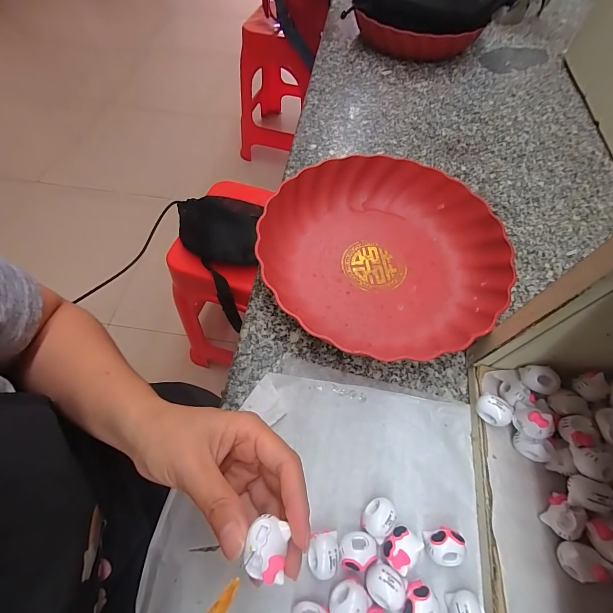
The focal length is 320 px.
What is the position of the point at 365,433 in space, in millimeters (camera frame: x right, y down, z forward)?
(49, 106, 270)

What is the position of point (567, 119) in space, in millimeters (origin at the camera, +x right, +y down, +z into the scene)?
(415, -296, 515)

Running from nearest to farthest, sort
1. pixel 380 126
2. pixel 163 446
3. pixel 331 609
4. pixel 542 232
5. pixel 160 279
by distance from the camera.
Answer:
pixel 163 446 < pixel 331 609 < pixel 542 232 < pixel 380 126 < pixel 160 279

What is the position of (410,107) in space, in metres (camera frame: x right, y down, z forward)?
(0.167, -0.319, 0.520)

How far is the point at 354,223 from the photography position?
0.390 metres

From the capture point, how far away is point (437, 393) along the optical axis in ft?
0.959

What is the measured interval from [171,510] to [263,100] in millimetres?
2013

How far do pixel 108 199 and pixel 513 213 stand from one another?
157.6 cm

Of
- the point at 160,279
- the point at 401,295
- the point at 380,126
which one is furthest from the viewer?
the point at 160,279

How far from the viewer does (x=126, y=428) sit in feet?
0.666

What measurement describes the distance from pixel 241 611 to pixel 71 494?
0.136 metres

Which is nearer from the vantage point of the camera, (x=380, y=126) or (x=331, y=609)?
(x=331, y=609)

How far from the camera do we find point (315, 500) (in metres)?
0.244

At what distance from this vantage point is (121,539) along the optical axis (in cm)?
26.2

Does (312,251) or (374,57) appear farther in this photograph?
(374,57)

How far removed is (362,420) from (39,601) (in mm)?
226

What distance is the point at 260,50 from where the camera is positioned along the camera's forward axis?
4.204 ft

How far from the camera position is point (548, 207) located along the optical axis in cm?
41.5

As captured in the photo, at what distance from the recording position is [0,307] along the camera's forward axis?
224mm

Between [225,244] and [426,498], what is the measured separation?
556 mm

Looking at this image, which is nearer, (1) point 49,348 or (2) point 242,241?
(1) point 49,348

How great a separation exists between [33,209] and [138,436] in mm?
1614

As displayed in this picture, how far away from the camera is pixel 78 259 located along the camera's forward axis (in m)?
1.363
